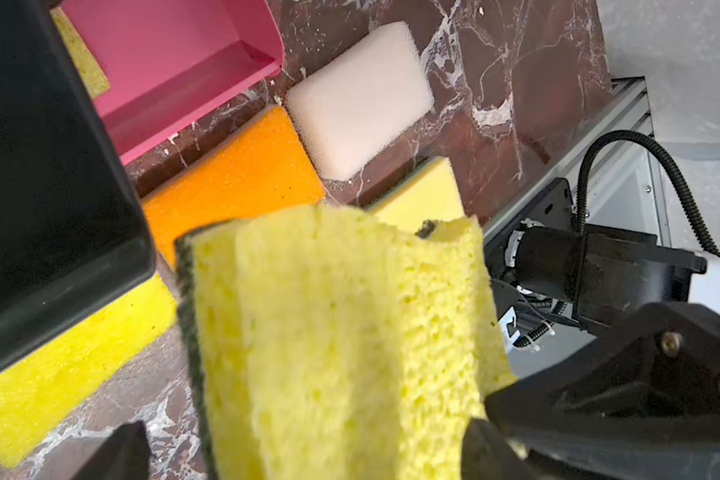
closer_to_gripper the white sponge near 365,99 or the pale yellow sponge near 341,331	The pale yellow sponge
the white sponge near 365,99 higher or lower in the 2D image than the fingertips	Higher
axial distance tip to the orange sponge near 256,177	9 inches
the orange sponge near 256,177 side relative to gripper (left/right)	Left
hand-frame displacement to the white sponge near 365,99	Right: 2 inches / down: 1 inch / forward: 11 inches
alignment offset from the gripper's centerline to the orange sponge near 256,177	Left: 1 inch and down: 2 inches
